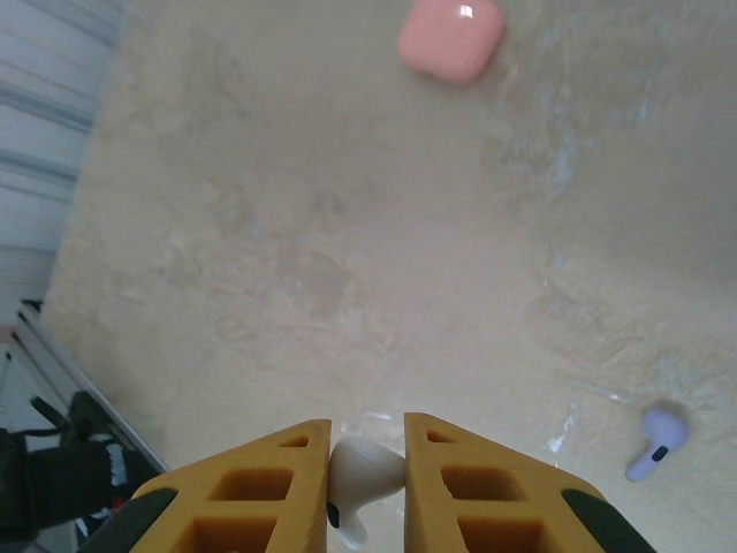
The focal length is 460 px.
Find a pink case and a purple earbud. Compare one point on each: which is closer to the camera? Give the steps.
Pink case: at (451, 37), depth ≈ 24.9 cm
Purple earbud: at (656, 442), depth ≈ 18.1 cm
Depths: 18.1 < 24.9
Closer to the camera: purple earbud
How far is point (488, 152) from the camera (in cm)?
24.9
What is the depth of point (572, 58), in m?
0.229
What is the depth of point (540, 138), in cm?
23.4
